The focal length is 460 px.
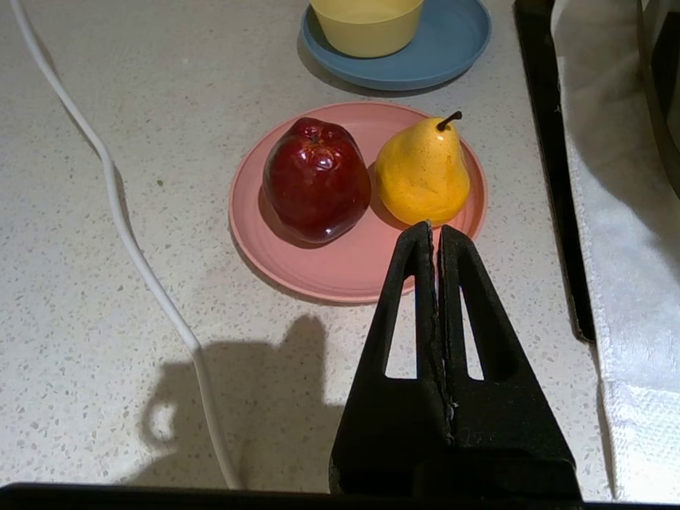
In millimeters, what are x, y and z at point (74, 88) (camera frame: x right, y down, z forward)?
(-247, -156, 455)

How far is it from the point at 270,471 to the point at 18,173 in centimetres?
31.9

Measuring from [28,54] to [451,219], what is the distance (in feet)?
1.483

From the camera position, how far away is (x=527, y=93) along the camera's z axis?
437 mm

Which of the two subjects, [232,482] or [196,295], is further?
[196,295]

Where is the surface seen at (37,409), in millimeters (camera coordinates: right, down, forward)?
(-180, 93, 290)

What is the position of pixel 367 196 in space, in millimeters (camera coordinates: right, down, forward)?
(20, -40, 317)

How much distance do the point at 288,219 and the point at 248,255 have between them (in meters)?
0.040

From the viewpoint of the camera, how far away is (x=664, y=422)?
10.12 inches

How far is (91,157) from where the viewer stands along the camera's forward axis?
1.324 feet

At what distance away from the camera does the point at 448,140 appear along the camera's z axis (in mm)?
285

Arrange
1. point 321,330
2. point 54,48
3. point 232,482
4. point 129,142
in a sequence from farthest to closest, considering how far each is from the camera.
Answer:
point 54,48 → point 129,142 → point 321,330 → point 232,482

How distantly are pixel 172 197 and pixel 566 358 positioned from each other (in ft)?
1.030

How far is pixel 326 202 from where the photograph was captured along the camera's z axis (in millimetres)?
291

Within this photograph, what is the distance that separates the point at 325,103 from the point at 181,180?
5.89 inches

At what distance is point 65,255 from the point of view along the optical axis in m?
0.351

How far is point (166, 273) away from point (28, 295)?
92mm

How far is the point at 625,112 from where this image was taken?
391 millimetres

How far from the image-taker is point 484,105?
1.408 ft

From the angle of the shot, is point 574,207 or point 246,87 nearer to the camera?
point 574,207

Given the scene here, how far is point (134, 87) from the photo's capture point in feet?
1.486

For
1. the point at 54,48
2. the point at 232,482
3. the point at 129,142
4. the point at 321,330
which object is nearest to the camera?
the point at 232,482
